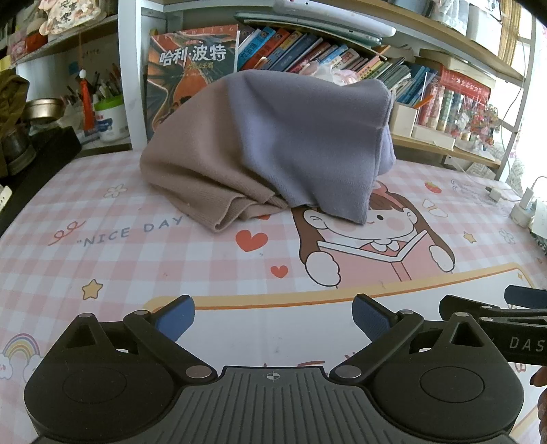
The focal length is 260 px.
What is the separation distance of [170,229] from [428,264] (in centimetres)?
29.8

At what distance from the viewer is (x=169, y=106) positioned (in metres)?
0.374

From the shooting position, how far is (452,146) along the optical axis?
48.2 centimetres

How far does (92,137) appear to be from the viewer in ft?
1.515

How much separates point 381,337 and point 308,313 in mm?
135

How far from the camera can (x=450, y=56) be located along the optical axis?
0.384 m

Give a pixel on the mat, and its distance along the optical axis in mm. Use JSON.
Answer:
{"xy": [103, 245], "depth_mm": 243}

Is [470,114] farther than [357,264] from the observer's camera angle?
Yes

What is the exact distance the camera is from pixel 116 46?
475 mm

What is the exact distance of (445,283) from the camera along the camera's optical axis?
0.234 meters

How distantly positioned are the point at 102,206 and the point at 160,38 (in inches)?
11.99

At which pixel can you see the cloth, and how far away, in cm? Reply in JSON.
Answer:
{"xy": [274, 147], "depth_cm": 28.8}

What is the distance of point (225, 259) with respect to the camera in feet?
0.806

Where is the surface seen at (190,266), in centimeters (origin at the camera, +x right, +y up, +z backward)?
(-8.0, -3.0, -23.4)

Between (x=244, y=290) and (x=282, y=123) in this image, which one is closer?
(x=244, y=290)

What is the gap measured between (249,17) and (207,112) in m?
0.266

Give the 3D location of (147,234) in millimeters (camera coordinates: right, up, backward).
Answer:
(-144, 2, -263)

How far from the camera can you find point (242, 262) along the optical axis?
244 millimetres
